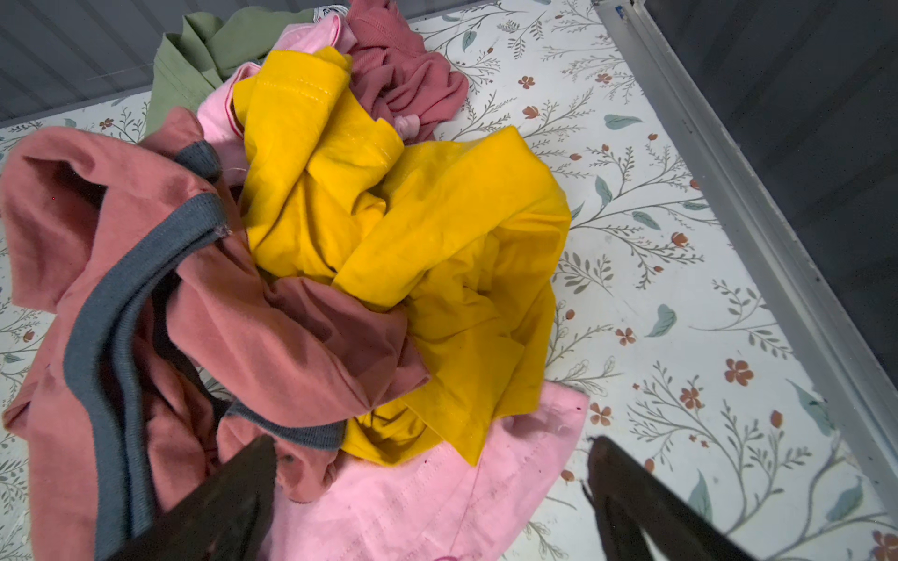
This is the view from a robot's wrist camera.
sideways + vertical offset from gripper axis to the yellow cloth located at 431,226
I need it in centimeters. A rough figure will do. Return JSON. Count left and down as positive. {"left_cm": 0, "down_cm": -3}
Find the gripper displacement, left-right and up-down in the camera view, that aligns it with the dusty-pink garment located at 428,509. I need it in centimeters. A rough figure will do. Return JSON. Positive means left and down. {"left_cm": 0, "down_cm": 12}
Would moving the gripper 10 centimeters in its pointing direction leave it still before the dusty-pink garment located at 428,509? Return JSON. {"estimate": false}
